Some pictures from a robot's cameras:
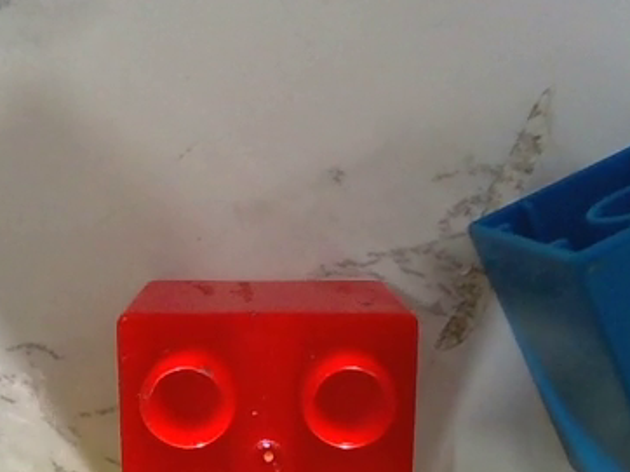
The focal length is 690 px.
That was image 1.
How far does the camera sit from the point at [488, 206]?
about 9.2 cm
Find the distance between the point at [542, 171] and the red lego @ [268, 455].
about 5.1 cm
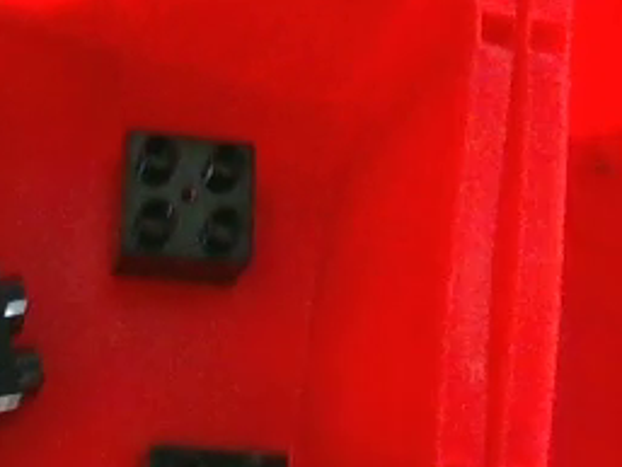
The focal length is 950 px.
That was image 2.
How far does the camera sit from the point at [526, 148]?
about 18.4 cm
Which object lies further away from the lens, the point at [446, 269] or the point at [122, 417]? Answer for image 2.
the point at [122, 417]
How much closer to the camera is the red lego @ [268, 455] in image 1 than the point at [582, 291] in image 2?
20.0 cm
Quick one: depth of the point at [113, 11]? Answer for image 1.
about 8.6 cm
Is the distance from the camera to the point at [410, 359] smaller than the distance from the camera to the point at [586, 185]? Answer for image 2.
yep
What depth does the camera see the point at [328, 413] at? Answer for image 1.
about 7.2 cm
